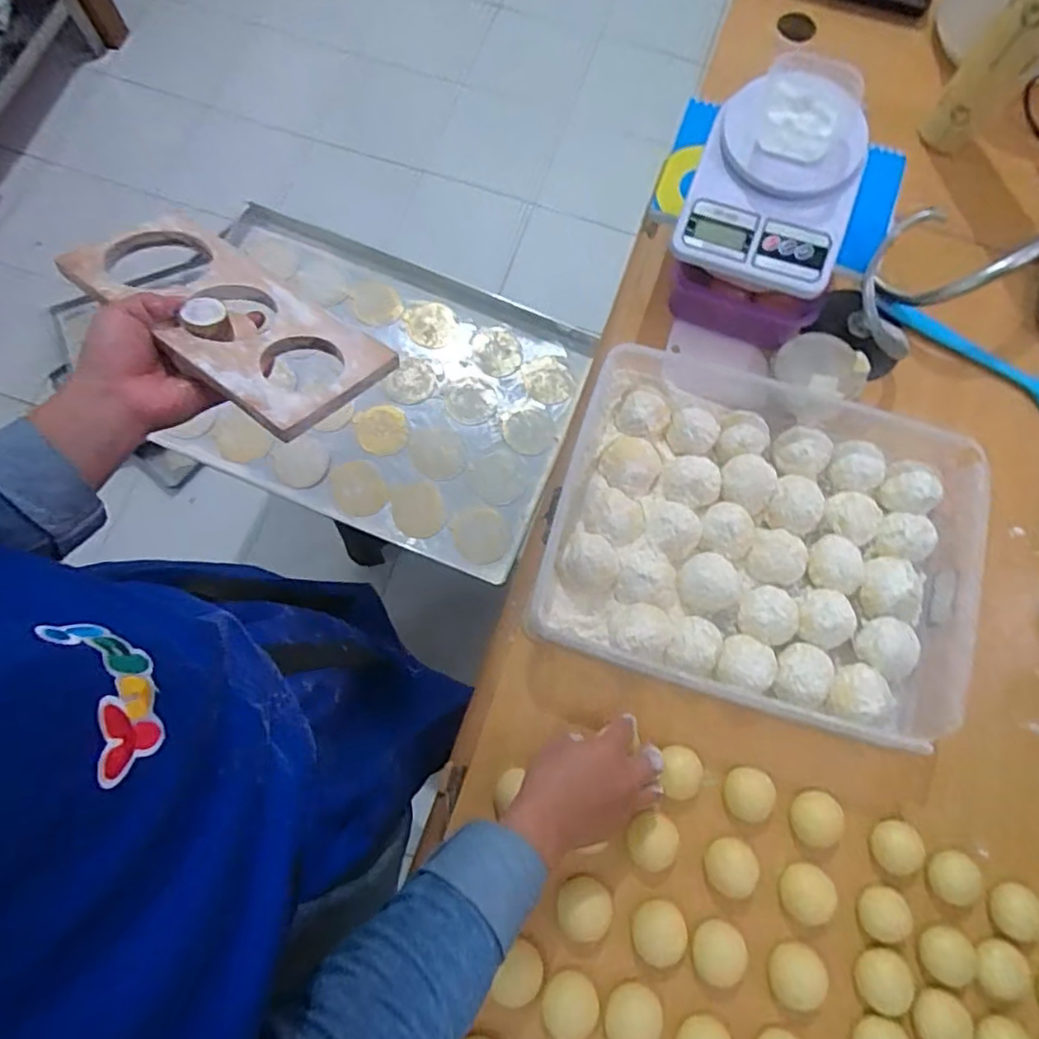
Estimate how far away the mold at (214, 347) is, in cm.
47.5
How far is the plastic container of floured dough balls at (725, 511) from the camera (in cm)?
57.1
